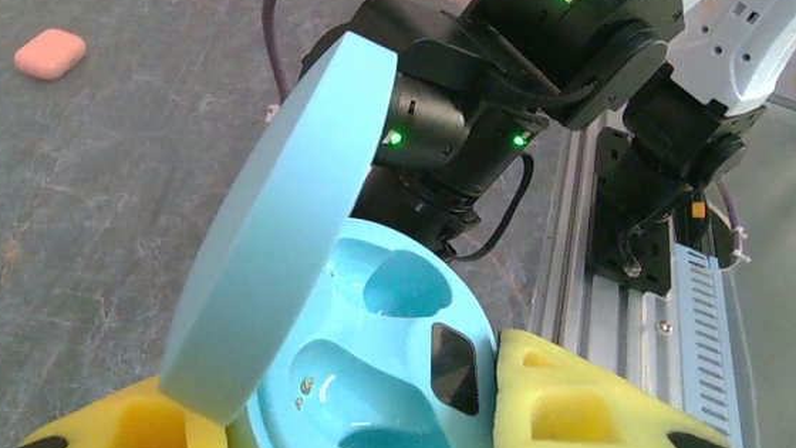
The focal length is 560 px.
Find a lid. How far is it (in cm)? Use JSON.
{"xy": [262, 256], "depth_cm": 6.1}
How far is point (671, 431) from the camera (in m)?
0.063
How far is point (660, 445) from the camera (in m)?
0.060
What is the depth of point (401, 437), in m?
0.078
